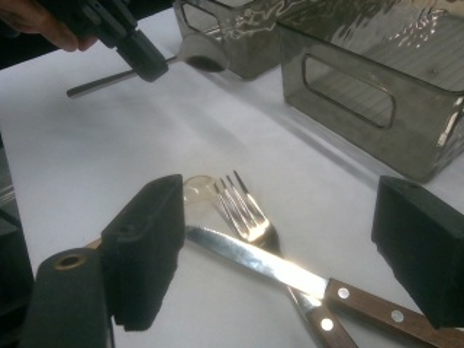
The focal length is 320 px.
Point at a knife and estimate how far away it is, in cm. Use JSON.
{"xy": [405, 322], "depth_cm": 15.5}
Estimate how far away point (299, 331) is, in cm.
16.8
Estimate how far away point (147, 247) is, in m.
0.07
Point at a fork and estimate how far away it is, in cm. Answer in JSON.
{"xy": [254, 228], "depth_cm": 21.3}
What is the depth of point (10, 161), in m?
0.30
